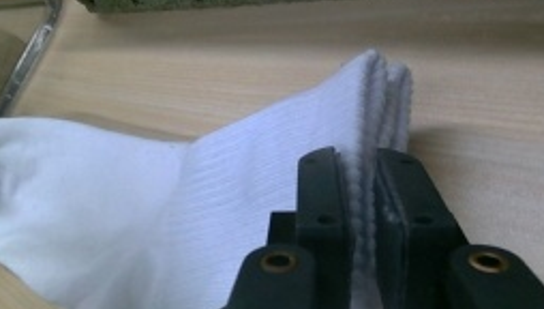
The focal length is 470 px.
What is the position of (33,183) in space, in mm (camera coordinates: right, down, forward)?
(-122, 15, 251)

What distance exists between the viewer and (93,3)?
1.018 feet

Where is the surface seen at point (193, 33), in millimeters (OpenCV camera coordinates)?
(-40, -63, 247)

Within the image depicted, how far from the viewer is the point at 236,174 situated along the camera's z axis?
0.180m

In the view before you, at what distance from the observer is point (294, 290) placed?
0.064m

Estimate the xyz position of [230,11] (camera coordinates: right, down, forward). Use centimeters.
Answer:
(-2.0, -7.1, 23.6)

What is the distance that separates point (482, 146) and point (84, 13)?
29.3 centimetres

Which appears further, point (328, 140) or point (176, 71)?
point (176, 71)

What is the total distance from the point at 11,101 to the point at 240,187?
24.0 centimetres

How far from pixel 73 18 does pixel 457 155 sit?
0.299m

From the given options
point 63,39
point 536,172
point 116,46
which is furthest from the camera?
point 63,39

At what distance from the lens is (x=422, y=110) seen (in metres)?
0.151

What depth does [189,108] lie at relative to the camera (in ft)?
0.736

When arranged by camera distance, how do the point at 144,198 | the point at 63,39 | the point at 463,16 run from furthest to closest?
1. the point at 63,39
2. the point at 144,198
3. the point at 463,16

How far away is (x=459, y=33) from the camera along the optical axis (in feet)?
0.506

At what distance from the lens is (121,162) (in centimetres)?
22.1

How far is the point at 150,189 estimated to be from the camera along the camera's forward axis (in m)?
0.207

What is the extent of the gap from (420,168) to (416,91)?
6.8 cm

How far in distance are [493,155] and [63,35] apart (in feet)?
1.014

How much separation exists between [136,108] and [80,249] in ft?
0.252

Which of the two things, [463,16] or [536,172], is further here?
[463,16]

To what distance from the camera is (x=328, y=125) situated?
0.456ft

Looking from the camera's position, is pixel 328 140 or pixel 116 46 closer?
pixel 328 140
